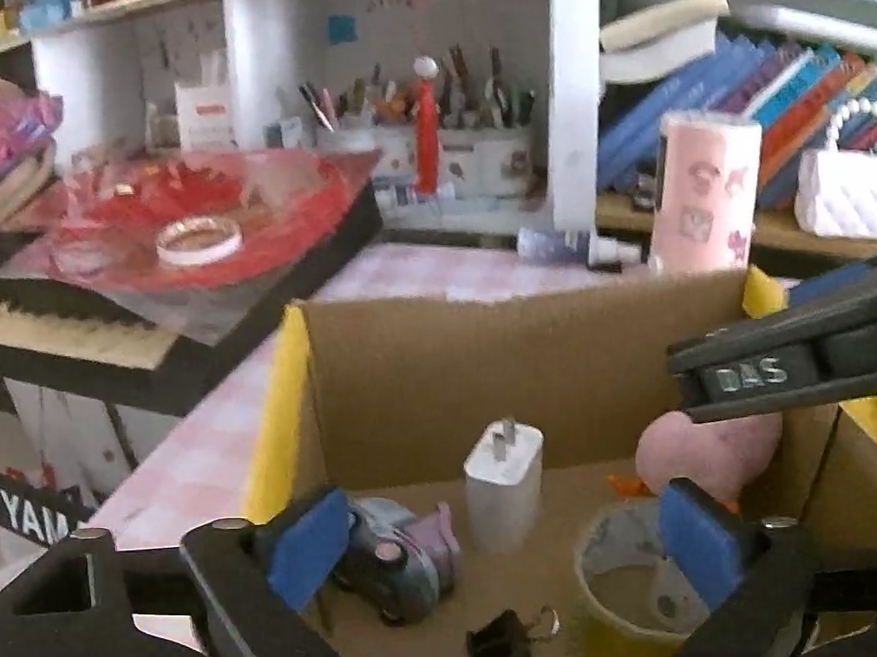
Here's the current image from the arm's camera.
Query: Give me the longest visible dimension of the white charger at (x=503, y=478). Answer in a sentence.
Result: The object referred to as the white charger at (x=503, y=478) is roughly 6.6cm long.
Query: how far away is the little toy car at (x=393, y=561) from the tape roll at (x=636, y=587)
Answer in a sentence.
Result: The straight-line distance between the tape roll at (x=636, y=587) and the little toy car at (x=393, y=561) is 10.8cm.
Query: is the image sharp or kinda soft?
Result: It's fairly soft and grainy, with fine detail smeared.
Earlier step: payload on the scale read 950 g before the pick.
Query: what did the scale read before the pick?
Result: The scale read 950 g.
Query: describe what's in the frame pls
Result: A gripper with blue pads reaches over an open cardboard box of small items on a pink checkered cloth, with a keyboard and cluttered shelves behind.
Query: Measure the straight-line distance from the box at (x=367, y=370) to the white charger at (x=503, y=478). Answer in a sentence.
Result: The distance from the box at (x=367, y=370) to the white charger at (x=503, y=478) is 8.4cm.
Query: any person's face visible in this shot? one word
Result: No
